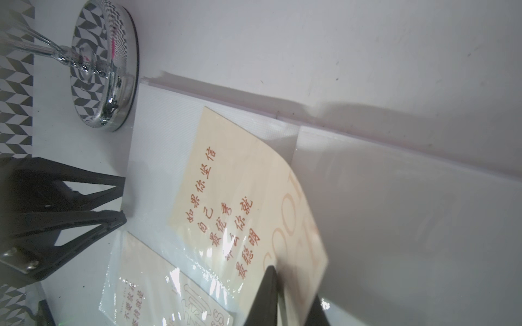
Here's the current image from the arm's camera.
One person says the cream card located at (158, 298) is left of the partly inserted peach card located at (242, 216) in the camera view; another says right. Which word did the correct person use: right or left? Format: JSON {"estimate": "left"}
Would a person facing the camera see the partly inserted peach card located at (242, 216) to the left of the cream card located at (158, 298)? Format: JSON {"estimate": "yes"}
